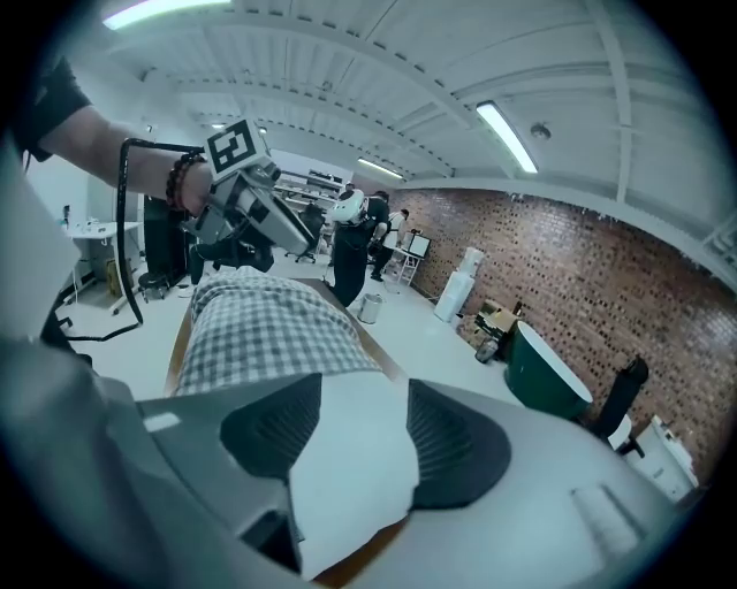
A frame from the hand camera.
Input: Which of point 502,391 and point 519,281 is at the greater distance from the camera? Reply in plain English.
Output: The more distant is point 519,281.
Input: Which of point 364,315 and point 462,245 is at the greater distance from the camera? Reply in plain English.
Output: The more distant is point 462,245.
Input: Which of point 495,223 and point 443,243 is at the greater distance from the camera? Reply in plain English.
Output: The more distant is point 443,243.
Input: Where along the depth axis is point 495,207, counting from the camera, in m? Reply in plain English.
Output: 2.46 metres or so.
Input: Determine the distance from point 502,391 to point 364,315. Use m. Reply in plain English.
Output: ~1.84 metres
